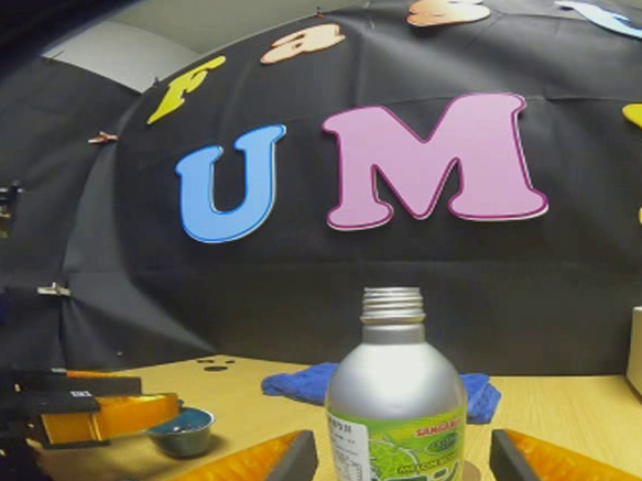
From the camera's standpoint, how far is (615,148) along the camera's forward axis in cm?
41.6

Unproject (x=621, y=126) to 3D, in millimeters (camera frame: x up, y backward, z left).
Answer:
(261, -407, -472)

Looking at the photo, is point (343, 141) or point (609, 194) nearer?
point (609, 194)

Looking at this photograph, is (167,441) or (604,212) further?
(604,212)

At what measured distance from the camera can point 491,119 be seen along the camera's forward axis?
1.656 feet

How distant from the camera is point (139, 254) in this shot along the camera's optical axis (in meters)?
0.852

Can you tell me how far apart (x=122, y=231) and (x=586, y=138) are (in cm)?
108.4

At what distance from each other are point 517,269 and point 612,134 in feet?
1.067

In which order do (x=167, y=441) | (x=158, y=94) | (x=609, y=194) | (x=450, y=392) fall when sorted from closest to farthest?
1. (x=450, y=392)
2. (x=167, y=441)
3. (x=609, y=194)
4. (x=158, y=94)

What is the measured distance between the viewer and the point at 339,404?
14.7 cm

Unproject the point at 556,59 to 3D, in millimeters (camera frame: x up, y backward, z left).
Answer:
(403, -452, -375)

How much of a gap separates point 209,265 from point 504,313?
1.973 ft

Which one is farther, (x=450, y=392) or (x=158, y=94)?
(x=158, y=94)

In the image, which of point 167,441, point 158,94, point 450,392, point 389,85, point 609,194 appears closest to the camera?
point 450,392

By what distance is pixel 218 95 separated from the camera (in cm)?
74.6

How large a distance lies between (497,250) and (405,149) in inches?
9.63

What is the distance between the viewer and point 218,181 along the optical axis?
28.78 inches

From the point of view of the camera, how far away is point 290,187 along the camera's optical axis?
66.5 cm

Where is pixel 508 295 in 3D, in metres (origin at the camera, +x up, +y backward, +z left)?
(-0.094, -0.504, -0.301)

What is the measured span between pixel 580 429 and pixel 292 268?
0.561 metres

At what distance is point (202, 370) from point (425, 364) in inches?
25.61

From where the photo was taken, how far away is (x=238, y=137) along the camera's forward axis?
71.6 cm

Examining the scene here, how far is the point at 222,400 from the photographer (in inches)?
18.73
